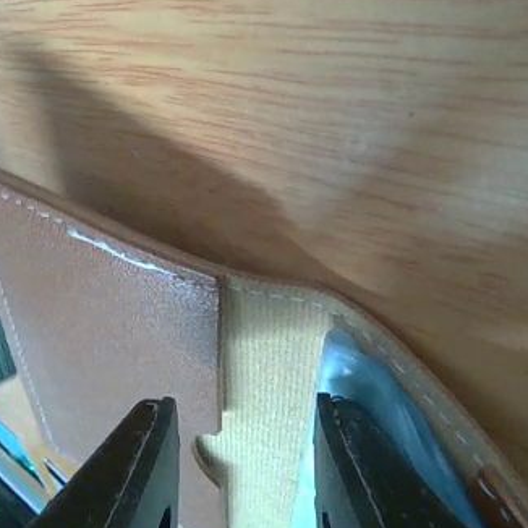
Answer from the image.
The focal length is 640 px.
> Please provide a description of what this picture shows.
Two dark gripper fingers are positioned over a stitched brown item resembling an open wallet, with a tan ribbed interior and a shiny blue piece inside, on a wooden surface.
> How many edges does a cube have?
Twelve edges
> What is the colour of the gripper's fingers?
The gripper's fingers are black or dark grey.
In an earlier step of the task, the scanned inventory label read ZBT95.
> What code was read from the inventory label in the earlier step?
The inventory label read ZBT95.
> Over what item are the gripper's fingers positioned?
A stitched, wallet-like item
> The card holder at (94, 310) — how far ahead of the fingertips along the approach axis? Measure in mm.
25 millimeters
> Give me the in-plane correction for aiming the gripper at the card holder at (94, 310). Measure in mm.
28 millimeters left, 4 millimeters up
